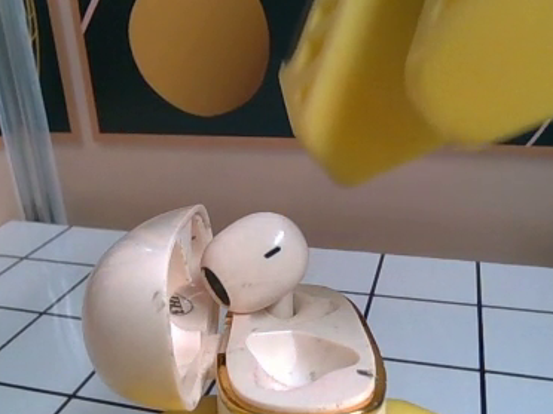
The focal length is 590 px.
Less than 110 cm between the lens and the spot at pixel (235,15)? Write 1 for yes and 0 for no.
1
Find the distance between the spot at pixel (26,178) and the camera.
80.5 cm
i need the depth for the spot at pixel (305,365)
8.2 cm
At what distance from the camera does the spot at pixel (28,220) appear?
82.4 cm
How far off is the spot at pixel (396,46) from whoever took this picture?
12.1 cm
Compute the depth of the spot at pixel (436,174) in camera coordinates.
66.8 cm
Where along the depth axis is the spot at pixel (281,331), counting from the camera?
8.6 cm
